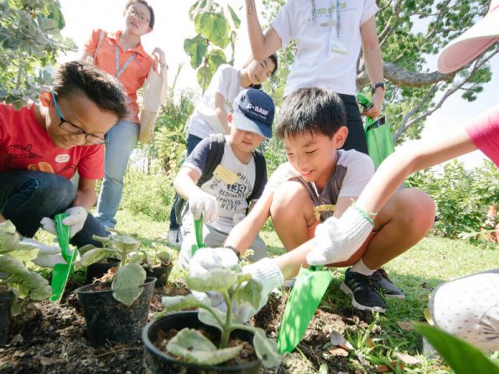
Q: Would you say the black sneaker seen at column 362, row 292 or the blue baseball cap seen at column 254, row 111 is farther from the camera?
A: the blue baseball cap
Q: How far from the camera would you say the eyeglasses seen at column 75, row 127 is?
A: around 34.2 in
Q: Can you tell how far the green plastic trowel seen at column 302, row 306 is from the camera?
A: around 27.2 in
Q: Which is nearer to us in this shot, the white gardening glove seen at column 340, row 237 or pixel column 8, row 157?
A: the white gardening glove seen at column 340, row 237
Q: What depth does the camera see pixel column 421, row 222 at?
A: around 39.0 in
